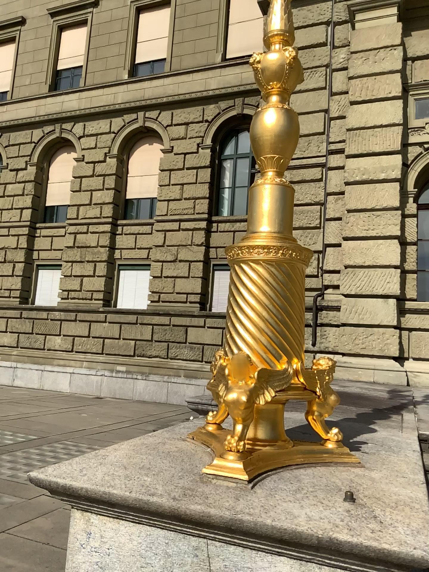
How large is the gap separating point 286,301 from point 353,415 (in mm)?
1512

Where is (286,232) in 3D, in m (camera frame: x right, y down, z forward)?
(0.34, -0.22, 2.24)

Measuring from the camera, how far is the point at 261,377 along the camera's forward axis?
2006mm

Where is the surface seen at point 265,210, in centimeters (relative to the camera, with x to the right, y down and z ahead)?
(24, -33, 222)

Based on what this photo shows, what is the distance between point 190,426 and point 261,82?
1.89 m

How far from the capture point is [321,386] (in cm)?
229

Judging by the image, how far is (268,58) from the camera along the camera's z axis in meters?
2.42

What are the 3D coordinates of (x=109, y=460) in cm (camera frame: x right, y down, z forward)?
(-44, 76, 202)

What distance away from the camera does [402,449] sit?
2.50 meters

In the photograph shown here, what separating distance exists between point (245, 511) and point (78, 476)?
0.69 meters

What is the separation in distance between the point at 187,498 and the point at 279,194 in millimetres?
1342

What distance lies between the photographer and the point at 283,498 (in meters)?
1.64

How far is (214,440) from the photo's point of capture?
229cm

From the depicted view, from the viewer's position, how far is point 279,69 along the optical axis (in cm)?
240

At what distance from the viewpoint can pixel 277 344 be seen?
2.13m

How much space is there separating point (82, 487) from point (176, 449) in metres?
0.56

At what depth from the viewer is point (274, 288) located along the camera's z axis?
2.16 m

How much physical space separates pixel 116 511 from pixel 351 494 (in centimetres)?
87
